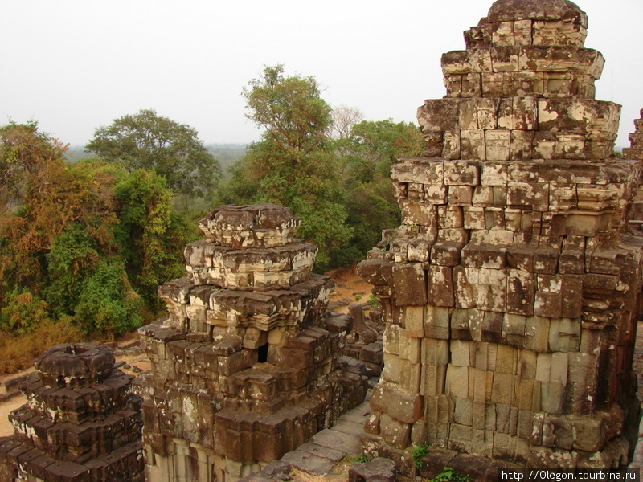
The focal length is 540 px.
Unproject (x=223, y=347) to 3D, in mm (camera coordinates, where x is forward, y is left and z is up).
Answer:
(6910, 1261, -1364)

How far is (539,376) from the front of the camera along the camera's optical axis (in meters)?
4.96

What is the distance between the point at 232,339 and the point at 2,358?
10973 mm

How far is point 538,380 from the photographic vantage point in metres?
4.97

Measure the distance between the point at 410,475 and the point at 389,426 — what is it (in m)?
0.49

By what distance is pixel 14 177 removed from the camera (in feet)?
52.9

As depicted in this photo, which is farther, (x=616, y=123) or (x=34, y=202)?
(x=34, y=202)

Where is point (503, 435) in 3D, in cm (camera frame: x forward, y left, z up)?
(516, -174, -186)

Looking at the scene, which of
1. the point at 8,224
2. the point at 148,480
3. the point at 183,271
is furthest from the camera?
the point at 183,271

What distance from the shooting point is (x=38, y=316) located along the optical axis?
15797 mm

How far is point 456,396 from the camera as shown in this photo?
210 inches

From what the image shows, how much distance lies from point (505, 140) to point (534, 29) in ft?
3.53

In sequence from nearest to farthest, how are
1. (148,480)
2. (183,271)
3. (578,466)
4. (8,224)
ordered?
1. (578,466)
2. (148,480)
3. (8,224)
4. (183,271)

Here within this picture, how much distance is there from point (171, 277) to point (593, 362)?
16.3 m

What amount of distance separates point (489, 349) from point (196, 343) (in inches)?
159

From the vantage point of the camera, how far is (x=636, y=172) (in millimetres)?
5438

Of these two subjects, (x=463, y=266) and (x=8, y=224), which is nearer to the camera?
(x=463, y=266)

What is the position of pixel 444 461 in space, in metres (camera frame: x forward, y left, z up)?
(5.14, -1.18, -2.10)

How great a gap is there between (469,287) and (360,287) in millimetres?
19786

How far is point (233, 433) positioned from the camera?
21.8ft

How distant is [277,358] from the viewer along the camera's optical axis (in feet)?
23.8

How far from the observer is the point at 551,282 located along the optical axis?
4773 mm

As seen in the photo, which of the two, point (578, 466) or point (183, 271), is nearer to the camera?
point (578, 466)
